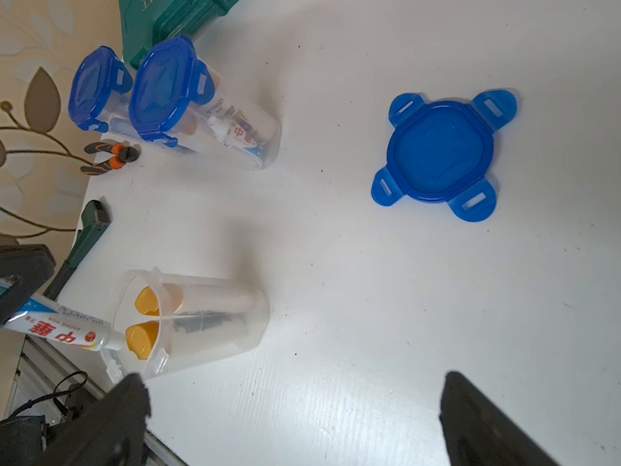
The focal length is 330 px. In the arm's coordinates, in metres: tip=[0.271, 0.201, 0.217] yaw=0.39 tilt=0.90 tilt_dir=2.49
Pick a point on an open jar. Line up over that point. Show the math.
Open jar: pixel (217, 320)
Where the gripper would land: (428, 338)
Offset right in the image ≈ -0.164 m
Offset up in the image ≈ 0.010 m
Image right, in the arm's axes = (cos(yaw), sin(yaw)) = (cos(0.39), sin(0.39)) = (0.925, 0.380)
Image up, in the arm's axes = (-sin(yaw), cos(yaw)) = (-0.380, 0.925)
Move = offset right × image right + offset up × image up = -0.164 × (0.925, 0.380) + 0.010 × (-0.380, 0.925) = (-0.155, -0.053) m
New position = tip + move = (0.271, 0.201) + (-0.155, -0.053) = (0.116, 0.148) m
Distance to move = √((-0.155)² + (-0.053)²) = 0.164 m
Lined up already (within 0.02 m)? 0.164 ≥ 0.02, so no
